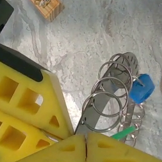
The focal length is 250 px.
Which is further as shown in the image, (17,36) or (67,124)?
(17,36)

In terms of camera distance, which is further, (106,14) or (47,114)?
(106,14)

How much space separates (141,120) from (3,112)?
0.18 m

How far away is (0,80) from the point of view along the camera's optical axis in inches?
4.38

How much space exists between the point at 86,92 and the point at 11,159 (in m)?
0.18

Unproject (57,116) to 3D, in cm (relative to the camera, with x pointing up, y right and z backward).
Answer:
(-1.7, -1.1, -12.1)

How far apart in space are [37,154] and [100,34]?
23.3 centimetres

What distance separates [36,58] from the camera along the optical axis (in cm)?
32.8

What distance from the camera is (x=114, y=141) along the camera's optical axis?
0.09m

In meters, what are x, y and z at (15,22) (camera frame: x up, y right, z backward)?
(0.086, -0.096, -0.353)

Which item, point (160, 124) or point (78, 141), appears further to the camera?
point (160, 124)

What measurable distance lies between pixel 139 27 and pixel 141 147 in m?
0.13

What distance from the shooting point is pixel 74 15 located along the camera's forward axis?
1.029ft

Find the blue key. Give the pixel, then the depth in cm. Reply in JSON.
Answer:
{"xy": [141, 89], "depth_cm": 15.2}

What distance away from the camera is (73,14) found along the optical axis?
0.31 m

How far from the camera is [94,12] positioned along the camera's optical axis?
0.30 metres

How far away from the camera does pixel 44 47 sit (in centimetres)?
32.6

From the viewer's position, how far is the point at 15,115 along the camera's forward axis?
115 millimetres
